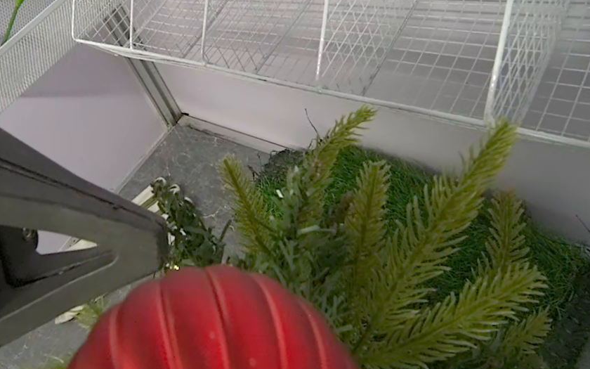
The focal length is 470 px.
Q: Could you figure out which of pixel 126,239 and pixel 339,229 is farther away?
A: Pixel 339,229.
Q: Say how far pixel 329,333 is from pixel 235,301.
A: 0.7 in.
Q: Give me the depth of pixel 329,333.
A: 3.3 in.
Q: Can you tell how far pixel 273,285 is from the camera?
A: 3.3 in.
